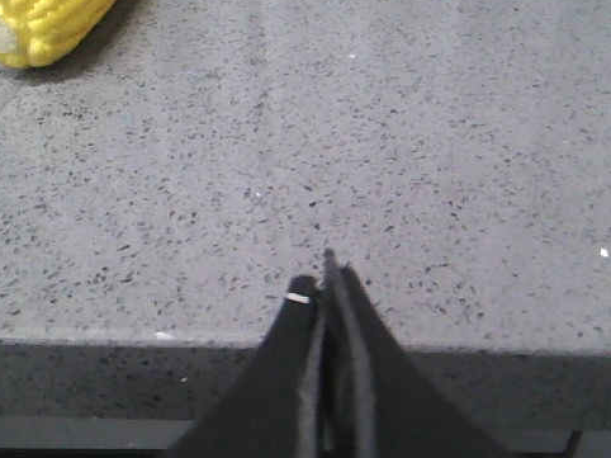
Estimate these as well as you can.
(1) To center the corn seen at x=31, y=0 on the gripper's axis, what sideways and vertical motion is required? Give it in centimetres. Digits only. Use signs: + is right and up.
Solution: [-12.5, 3.7]
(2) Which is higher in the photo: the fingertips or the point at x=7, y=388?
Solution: the fingertips
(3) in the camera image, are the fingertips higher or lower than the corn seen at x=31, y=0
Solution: lower
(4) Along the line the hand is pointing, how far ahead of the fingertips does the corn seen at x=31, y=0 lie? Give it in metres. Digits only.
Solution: 0.173
